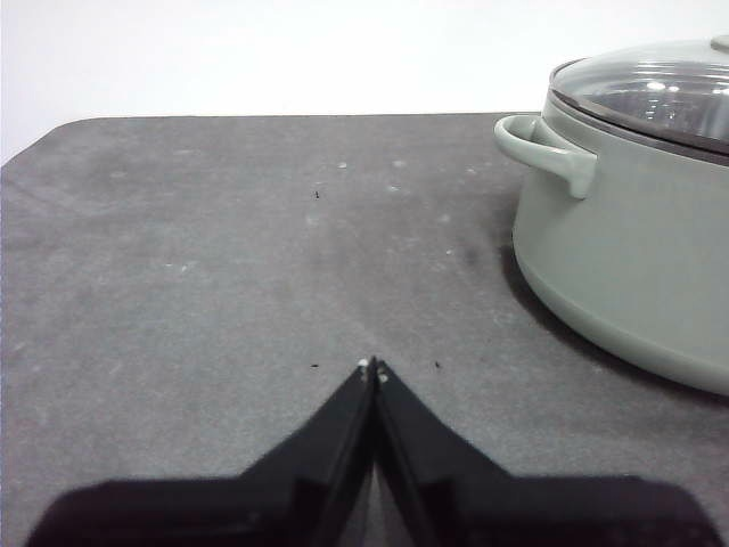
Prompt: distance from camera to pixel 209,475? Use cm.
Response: 24.4cm

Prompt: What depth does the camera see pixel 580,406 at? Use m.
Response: 0.284m

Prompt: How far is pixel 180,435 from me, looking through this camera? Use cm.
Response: 26.4cm

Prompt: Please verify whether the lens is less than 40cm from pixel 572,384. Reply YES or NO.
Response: YES

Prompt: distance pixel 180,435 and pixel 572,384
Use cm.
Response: 21.5cm

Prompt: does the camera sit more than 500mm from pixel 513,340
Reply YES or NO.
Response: NO

